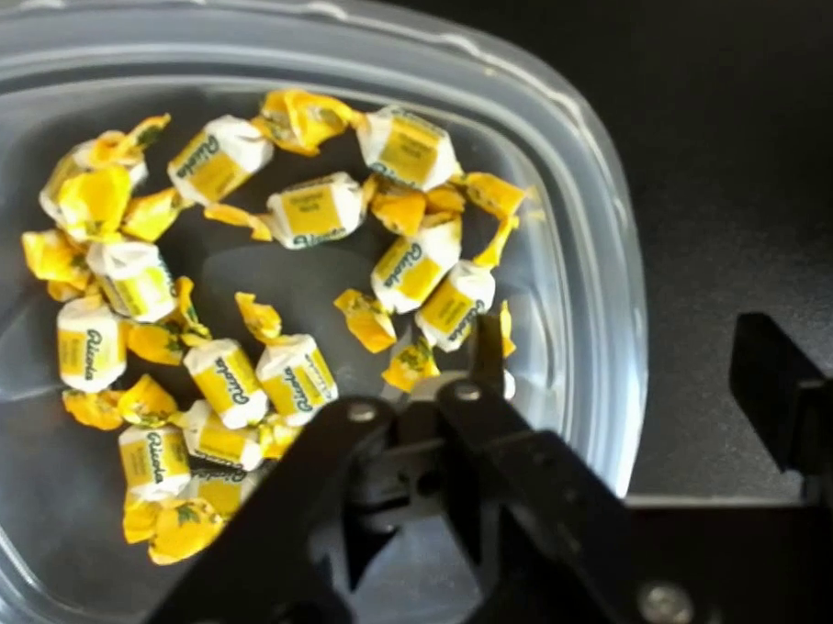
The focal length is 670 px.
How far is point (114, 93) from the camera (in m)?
0.154
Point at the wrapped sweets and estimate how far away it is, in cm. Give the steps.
Pixel: (260, 320)
Endpoints: (257, 365), (311, 338)
Apparent size = sqrt((311 - 257)^2 + (365 - 338)^2) = 60 px
Actual size: about 1.6 cm
Depth = focal length * actual size / apparent size = 670 * 1.6 / 60 = 17.9 cm
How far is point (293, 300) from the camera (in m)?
0.190
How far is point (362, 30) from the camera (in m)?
0.118
